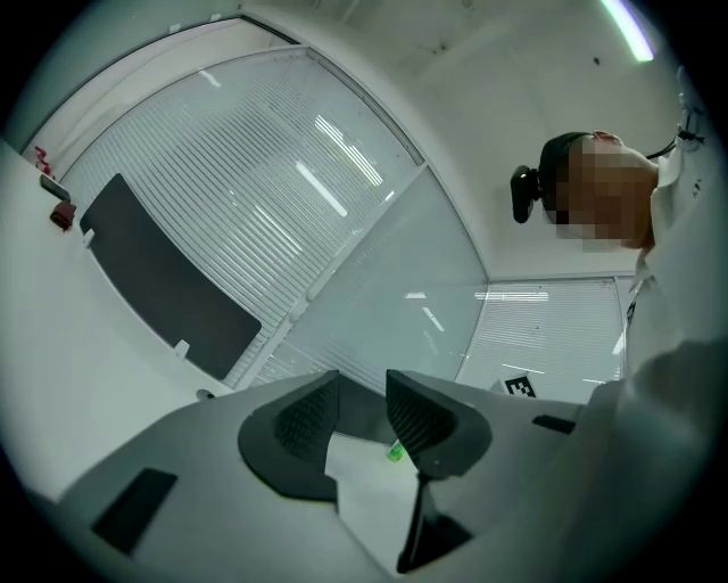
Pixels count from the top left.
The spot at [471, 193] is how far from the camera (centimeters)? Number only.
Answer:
139
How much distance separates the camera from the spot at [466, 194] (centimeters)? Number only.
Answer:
133
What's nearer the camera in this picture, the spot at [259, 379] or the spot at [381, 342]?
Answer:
spot at [259, 379]
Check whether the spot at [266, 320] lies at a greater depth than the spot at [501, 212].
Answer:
No
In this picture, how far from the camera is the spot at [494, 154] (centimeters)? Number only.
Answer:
128
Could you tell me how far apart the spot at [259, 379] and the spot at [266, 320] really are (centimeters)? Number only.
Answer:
22
